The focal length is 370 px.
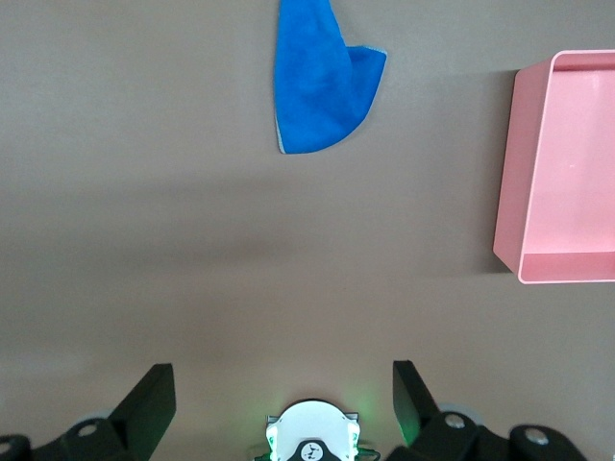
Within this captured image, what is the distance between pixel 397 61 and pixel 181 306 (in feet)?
1.813

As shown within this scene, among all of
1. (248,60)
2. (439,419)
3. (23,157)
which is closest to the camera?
(439,419)

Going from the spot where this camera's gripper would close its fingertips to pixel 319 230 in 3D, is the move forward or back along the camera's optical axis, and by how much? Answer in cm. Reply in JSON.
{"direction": "forward", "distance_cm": 47.3}

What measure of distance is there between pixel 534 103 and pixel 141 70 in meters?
0.572

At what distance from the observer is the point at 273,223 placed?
63.2 centimetres

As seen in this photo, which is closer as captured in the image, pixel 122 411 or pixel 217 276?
pixel 122 411

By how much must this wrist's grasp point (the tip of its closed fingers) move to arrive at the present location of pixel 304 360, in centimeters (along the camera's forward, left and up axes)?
(54.8, 0.0, -18.7)

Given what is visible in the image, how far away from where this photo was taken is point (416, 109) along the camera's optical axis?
22.87 inches

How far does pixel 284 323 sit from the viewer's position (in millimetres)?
688

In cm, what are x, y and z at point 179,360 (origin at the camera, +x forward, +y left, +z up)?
(71.2, 25.1, -24.8)

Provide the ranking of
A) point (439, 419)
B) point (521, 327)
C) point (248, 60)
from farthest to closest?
point (521, 327) > point (248, 60) > point (439, 419)

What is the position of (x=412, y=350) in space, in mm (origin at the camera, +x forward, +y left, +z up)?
(705, -196, -225)

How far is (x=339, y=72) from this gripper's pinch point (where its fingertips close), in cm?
47.7

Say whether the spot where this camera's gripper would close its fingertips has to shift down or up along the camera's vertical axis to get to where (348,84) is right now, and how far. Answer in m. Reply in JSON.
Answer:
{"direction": "up", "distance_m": 0.278}

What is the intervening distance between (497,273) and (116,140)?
26.89 inches

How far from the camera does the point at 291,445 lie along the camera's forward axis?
2.178 ft

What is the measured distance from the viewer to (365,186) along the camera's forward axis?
2.018 ft

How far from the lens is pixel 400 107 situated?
58.0 cm

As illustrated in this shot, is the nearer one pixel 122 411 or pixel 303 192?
pixel 122 411

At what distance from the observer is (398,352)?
27.83 inches

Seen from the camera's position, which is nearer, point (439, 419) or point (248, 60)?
point (439, 419)

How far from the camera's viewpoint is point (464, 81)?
56.7 cm

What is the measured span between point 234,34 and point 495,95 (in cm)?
40.8

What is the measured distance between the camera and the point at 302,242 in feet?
2.107

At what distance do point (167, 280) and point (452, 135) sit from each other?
0.542 metres

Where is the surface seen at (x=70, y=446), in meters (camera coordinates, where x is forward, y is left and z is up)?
(0.097, 0.063, -0.056)

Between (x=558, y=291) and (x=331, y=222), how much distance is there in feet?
1.430
